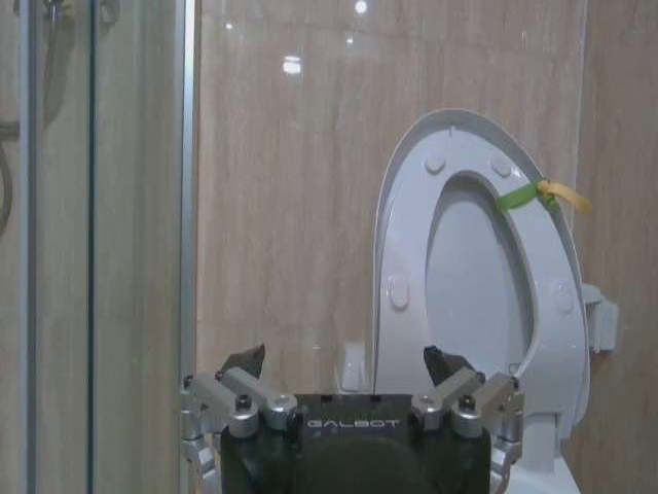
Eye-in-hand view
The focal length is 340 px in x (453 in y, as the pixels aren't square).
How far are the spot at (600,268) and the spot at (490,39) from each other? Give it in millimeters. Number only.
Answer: 555
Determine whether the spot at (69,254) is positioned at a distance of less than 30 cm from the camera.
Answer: No.
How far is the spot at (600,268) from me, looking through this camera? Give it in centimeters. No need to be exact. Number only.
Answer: 88
